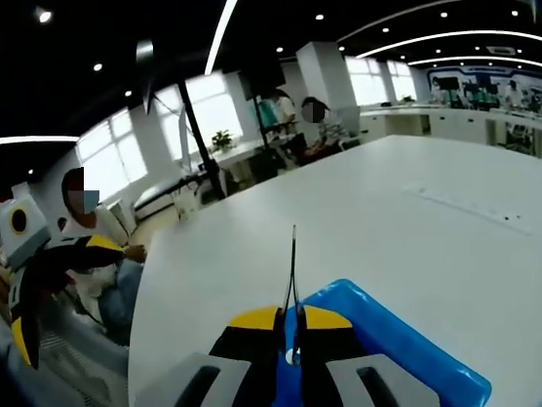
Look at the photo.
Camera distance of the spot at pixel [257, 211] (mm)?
508 millimeters
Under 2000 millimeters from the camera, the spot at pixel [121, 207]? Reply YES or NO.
NO
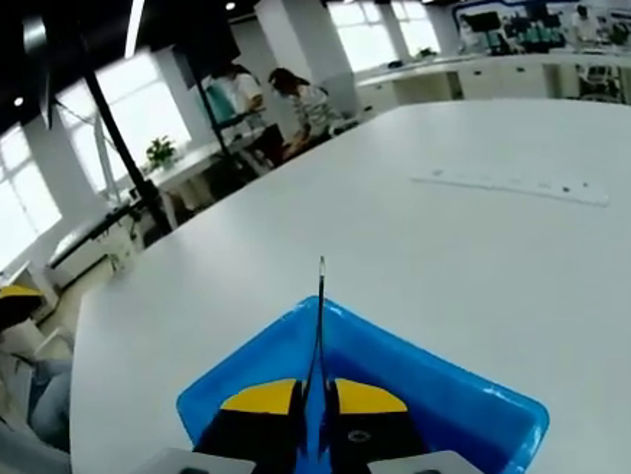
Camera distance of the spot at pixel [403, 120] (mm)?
818 millimeters
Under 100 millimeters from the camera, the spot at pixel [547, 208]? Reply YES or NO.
NO
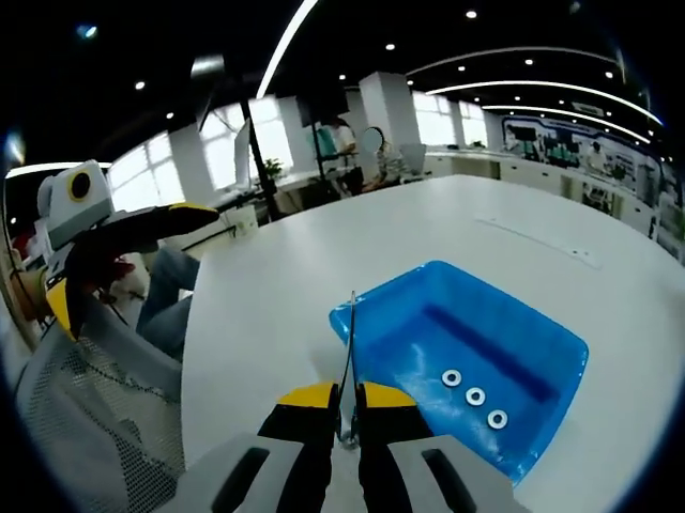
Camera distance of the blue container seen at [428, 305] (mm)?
215 millimeters
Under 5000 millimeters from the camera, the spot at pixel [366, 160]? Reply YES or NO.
YES
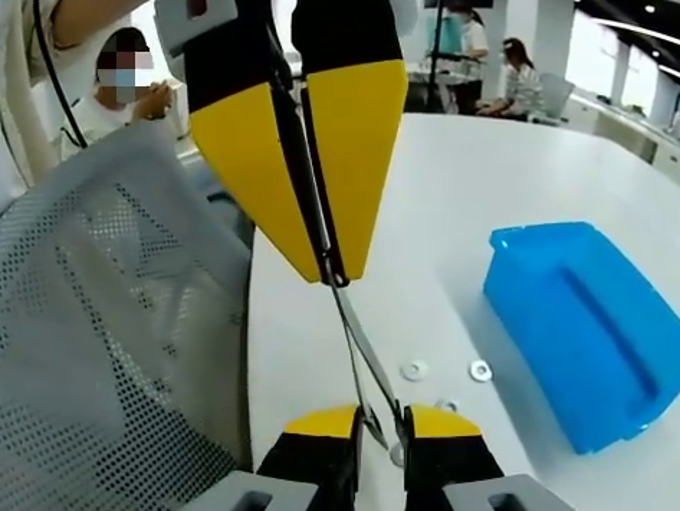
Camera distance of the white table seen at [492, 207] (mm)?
325 millimeters
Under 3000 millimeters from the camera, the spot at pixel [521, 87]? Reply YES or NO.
YES
